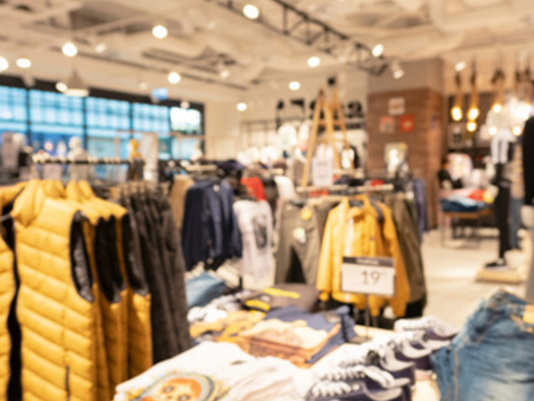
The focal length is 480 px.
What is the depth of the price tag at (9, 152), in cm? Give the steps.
Endpoints: (11, 132), (8, 168)
Actual size ≈ 27.8 cm
Apparent size = √((11 - 8)² + (168 - 132)²) = 36 px
Distance = focal length × actual size / apparent size = 480 × 27.8 / 36 = 370.7 cm
